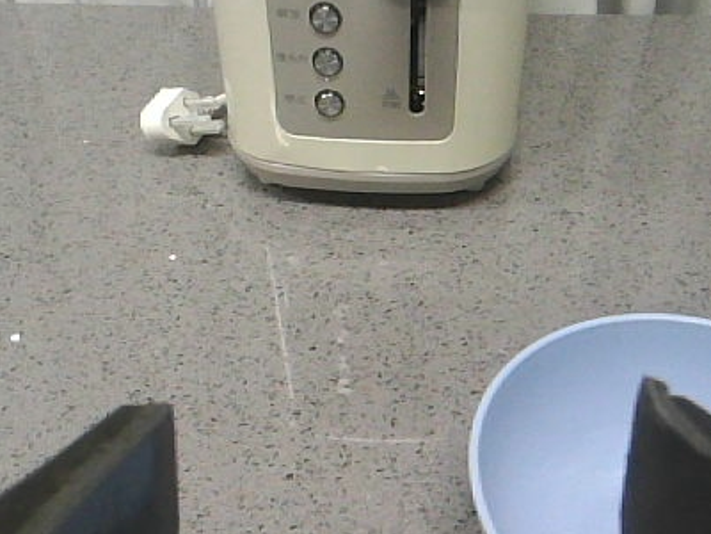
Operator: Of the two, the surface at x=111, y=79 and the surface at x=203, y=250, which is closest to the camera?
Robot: the surface at x=203, y=250
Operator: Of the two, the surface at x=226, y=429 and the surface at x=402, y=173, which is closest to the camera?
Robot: the surface at x=226, y=429
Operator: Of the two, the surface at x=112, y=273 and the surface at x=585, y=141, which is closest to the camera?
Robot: the surface at x=112, y=273
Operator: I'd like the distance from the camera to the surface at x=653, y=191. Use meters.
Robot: 0.452 metres
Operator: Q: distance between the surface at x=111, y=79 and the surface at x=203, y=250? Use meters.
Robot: 0.197 metres
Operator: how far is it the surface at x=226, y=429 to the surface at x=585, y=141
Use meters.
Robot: 0.272 metres
